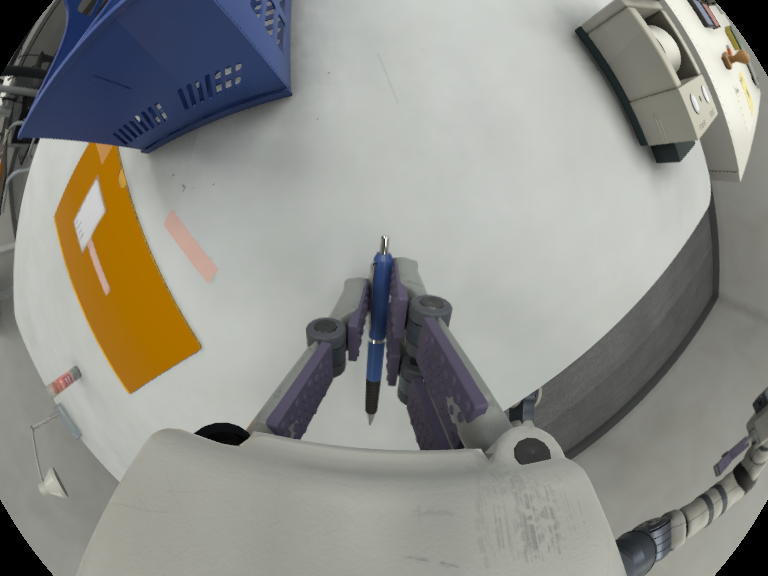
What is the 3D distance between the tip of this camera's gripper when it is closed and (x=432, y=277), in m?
0.078

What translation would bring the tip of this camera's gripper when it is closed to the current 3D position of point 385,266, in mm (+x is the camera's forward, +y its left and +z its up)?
(-1, -4, 21)

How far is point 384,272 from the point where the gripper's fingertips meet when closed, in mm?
18

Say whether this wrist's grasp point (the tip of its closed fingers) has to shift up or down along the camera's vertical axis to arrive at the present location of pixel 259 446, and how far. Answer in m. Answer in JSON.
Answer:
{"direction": "down", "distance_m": 0.017}

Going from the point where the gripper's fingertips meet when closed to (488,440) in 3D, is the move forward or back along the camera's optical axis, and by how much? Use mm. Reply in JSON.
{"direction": "back", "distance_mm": 84}

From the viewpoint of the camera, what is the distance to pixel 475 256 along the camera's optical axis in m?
0.190

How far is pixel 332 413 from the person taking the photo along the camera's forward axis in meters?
0.229

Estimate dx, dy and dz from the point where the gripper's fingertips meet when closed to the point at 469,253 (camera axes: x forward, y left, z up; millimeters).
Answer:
(60, -67, 36)

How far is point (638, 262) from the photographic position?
0.627 feet

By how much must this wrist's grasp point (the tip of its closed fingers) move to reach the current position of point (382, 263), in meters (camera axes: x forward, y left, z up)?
(-0.001, -0.002, 0.022)

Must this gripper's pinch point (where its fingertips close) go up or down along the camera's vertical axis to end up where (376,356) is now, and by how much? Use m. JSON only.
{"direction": "down", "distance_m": 0.030}

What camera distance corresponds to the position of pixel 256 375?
21.8cm

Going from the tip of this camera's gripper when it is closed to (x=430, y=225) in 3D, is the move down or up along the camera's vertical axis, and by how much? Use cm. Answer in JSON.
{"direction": "up", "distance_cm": 5.5}

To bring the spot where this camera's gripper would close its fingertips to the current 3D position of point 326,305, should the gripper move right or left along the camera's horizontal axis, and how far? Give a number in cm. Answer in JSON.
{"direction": "left", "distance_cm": 4.1}

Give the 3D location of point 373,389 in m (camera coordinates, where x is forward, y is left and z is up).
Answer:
(0.162, 0.007, -0.065)

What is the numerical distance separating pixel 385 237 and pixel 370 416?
0.126m

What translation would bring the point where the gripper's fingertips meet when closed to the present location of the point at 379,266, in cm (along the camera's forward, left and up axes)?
(0.0, -0.1, 2.1)

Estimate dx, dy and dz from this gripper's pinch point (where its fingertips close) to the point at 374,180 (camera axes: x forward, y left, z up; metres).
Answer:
(0.045, 0.004, 0.086)
